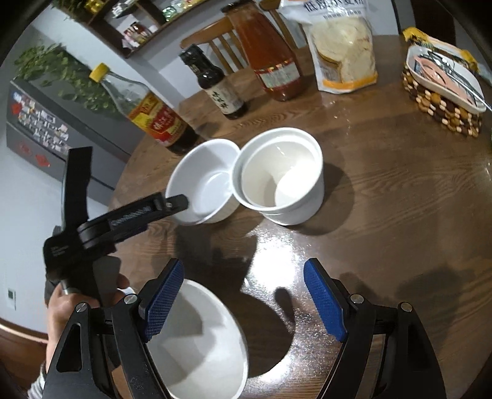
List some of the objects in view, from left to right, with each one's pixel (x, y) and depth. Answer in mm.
soy sauce bottle: [134, 99], 229 mm
white bowl: [203, 175], 269 mm
small dark glass bottle: [211, 79], 241 mm
white ceramic cup: [278, 175], 214 mm
white bowl: [279, 172], 212 mm

